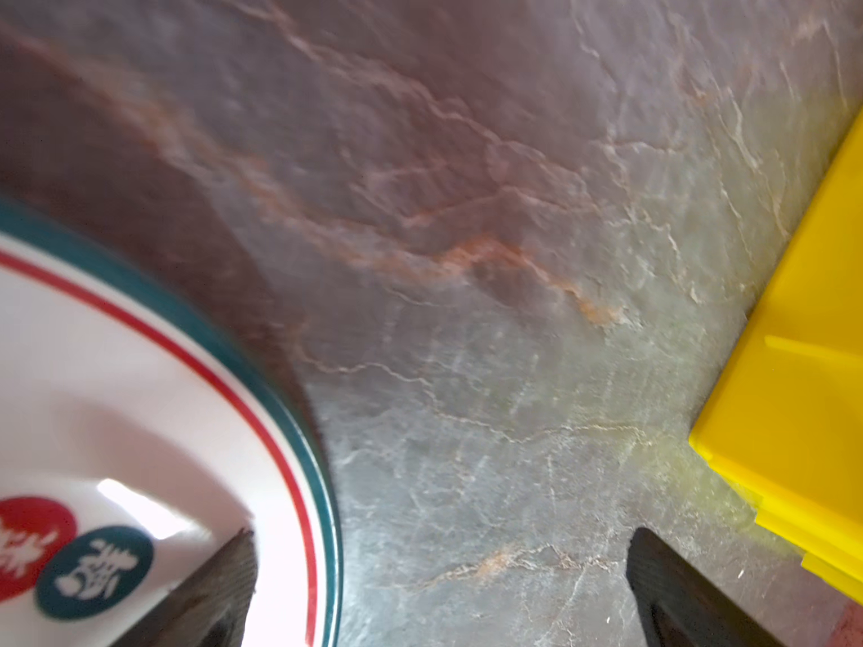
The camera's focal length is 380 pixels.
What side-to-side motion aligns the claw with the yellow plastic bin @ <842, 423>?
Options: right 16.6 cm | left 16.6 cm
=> right 16.6 cm
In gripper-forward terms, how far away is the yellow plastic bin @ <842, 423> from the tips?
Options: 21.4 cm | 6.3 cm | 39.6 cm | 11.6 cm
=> 6.3 cm
